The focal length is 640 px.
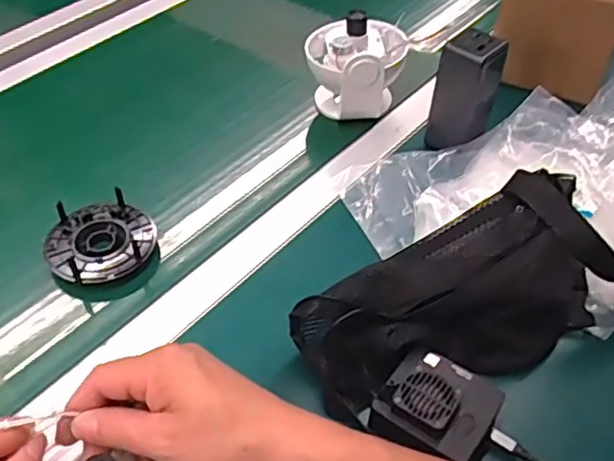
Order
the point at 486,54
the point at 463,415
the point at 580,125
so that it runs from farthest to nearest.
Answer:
the point at 580,125
the point at 486,54
the point at 463,415

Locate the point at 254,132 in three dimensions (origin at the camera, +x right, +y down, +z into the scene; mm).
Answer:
(-59, -110, 716)

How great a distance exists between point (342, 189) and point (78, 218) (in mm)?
264

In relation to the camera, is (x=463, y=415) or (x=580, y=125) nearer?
(x=463, y=415)

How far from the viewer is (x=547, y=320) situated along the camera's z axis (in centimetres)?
54.1

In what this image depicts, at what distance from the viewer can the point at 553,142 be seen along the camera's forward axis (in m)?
0.68

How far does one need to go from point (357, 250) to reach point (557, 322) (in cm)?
18.3

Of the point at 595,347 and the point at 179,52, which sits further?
the point at 179,52

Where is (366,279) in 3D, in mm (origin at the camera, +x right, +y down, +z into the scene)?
(49, 40, 530)

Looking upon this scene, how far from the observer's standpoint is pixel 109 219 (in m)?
0.62

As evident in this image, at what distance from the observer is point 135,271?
60.3cm

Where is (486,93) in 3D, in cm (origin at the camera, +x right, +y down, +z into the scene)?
(18.1, -13.8, 65.9)

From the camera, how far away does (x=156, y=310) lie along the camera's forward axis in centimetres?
58.0

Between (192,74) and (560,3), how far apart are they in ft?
1.44

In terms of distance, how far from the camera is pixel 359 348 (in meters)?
0.49

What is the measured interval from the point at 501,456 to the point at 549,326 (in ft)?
0.39

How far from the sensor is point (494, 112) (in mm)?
725

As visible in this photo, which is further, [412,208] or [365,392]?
[412,208]

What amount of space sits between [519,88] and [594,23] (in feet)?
0.36

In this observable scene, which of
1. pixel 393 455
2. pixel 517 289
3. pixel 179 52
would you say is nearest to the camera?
pixel 393 455

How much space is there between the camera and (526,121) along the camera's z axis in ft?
2.25

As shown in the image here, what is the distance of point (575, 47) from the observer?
2.300ft

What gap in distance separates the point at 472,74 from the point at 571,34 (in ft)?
0.50
